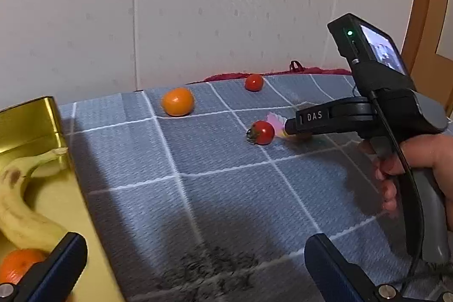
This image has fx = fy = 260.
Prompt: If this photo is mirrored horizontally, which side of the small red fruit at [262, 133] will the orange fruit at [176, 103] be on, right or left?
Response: Right.

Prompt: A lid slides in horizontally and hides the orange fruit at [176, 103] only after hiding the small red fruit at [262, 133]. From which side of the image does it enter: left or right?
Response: Right.

